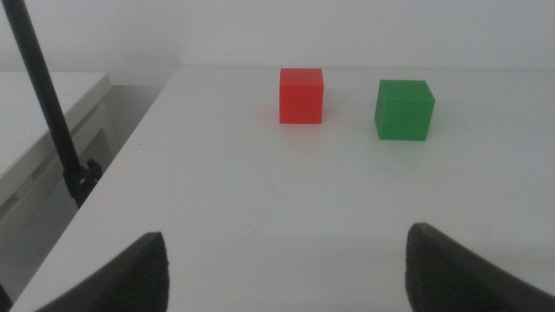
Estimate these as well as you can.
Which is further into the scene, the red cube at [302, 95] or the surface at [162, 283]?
the red cube at [302, 95]

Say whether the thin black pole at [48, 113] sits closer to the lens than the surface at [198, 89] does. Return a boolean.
true

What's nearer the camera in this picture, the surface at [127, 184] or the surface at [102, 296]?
the surface at [102, 296]

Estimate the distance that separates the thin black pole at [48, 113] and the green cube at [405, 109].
0.38 m

